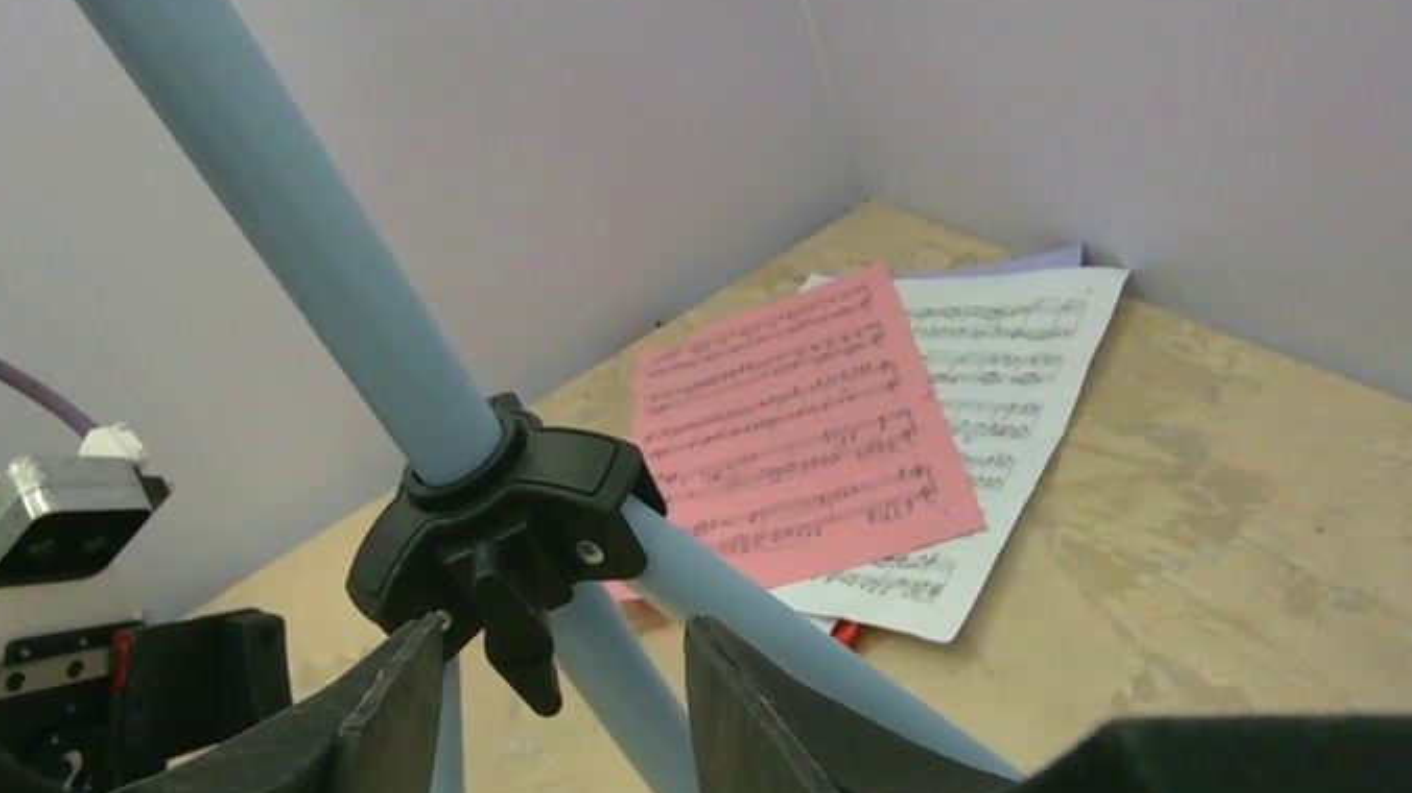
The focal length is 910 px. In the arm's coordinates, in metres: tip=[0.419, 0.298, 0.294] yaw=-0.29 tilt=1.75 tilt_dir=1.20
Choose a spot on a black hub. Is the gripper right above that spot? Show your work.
Black hub: at (510, 518)
Spot straight below the gripper: below the picture
Error right in the picture ≈ -0.006 m
Error up in the picture ≈ 0.025 m
Picture right, in the arm's axes = (cos(yaw), sin(yaw)) = (cos(-0.29), sin(-0.29)) = (0.958, -0.286)
Picture up, in the arm's axes = (-sin(yaw), cos(yaw)) = (0.286, 0.958)
Move = error right × picture right + error up × picture up = -0.006 × (0.958, -0.286) + 0.025 × (0.286, 0.958) = (0.001, 0.026) m
New position = tip + move = (0.419, 0.298) + (0.001, 0.026) = (0.420, 0.324) m
Distance to move = √(0.001² + 0.026²) = 0.026 m
Lined up (within 0.02 m)? 0.026 ≥ 0.02, so no
